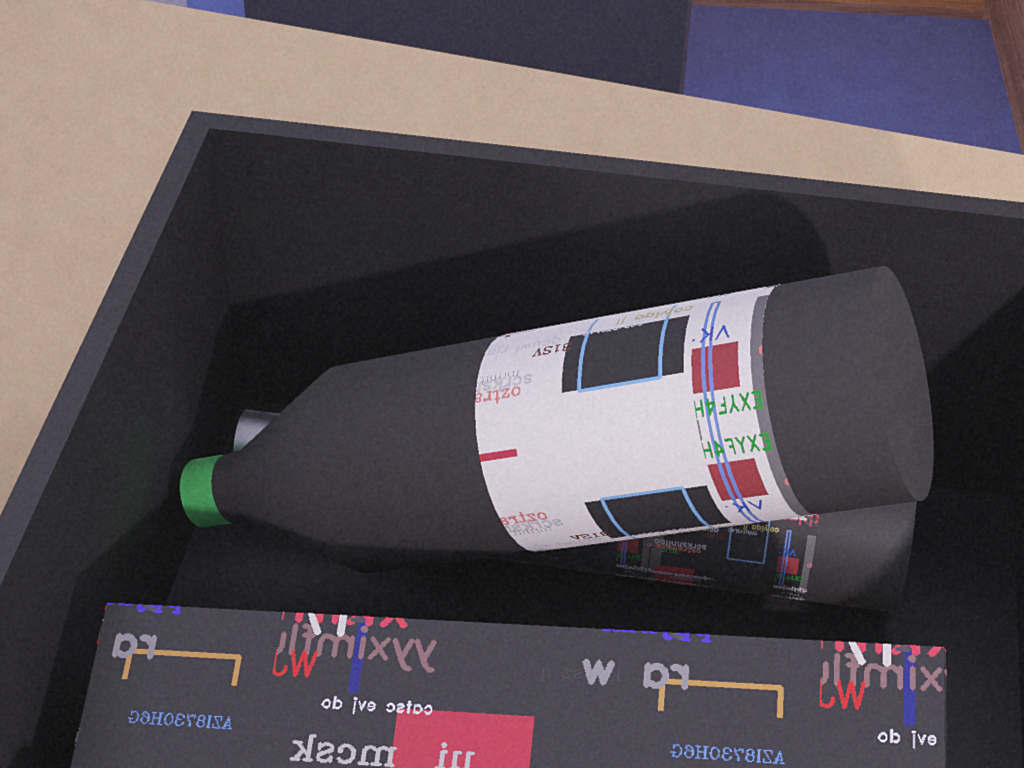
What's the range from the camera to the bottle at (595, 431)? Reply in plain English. The bottle at (595, 431) appears at a camera distance of 69.9 cm.
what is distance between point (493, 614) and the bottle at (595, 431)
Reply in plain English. As the crow flies, point (493, 614) to the bottle at (595, 431) is 17.2 cm.
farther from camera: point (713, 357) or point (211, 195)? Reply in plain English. Comparing point (713, 357) with point (211, 195), the object at greater depth is point (211, 195).
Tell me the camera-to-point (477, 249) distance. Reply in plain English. Point (477, 249) sits 84.4 cm from the camera.
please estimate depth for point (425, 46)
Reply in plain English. Looking through the camera, point (425, 46) is about 232.5 cm away.
